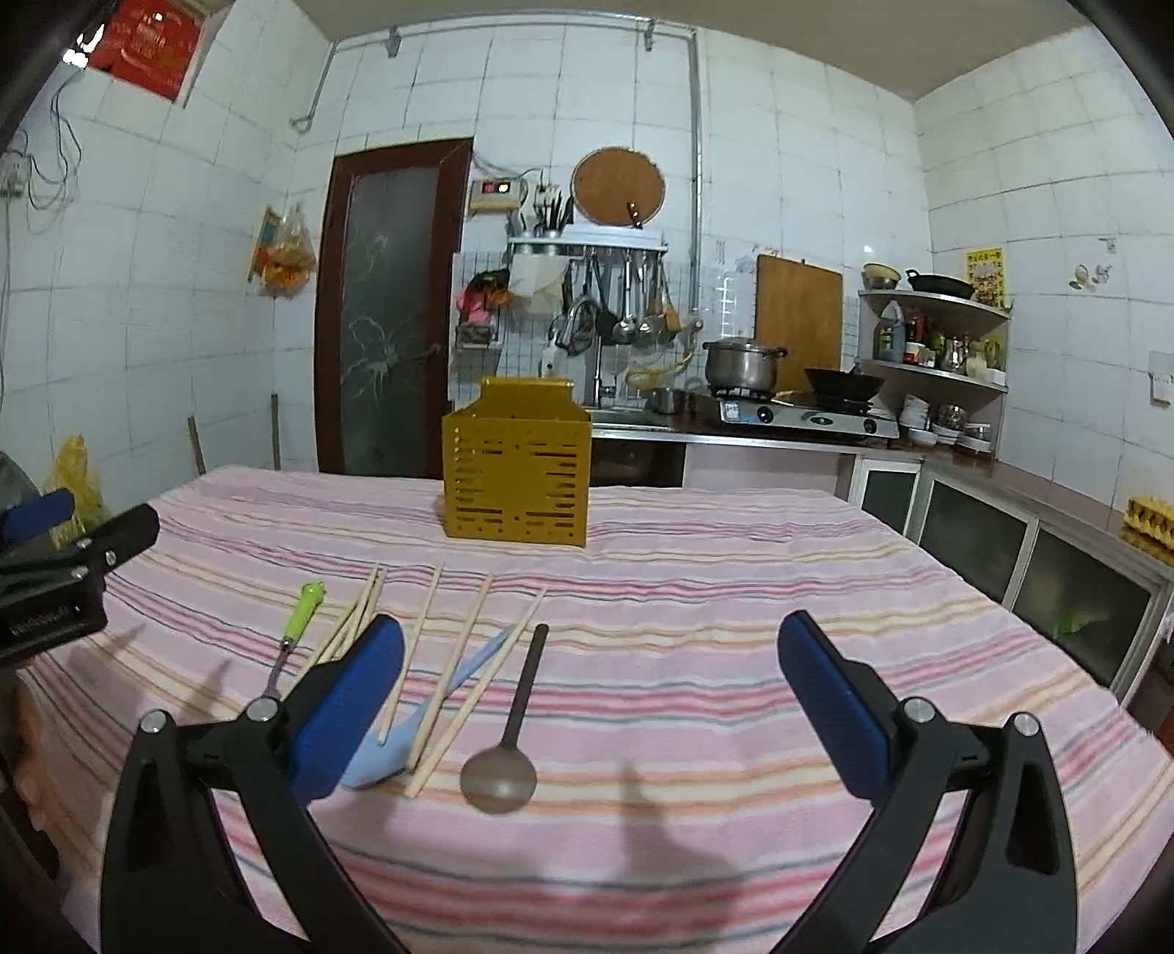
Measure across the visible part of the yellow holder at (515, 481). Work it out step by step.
True size ≈ 15.3 cm
Edge pixels: (442, 452), (590, 463)
Size in the image = √((590 - 442)² + (463 - 452)²) = 148 px
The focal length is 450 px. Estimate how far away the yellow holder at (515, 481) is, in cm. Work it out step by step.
Depth = focal length · true size / size in the image = 450 · 15.3 / 148 = 46.5 cm
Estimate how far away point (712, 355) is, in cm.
142.3
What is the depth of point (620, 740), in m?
0.212
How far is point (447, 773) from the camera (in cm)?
18.1
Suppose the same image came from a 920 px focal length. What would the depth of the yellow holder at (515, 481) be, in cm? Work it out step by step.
Depth = focal length · true size / size in the image = 920 · 15.3 / 148 = 95.1 cm
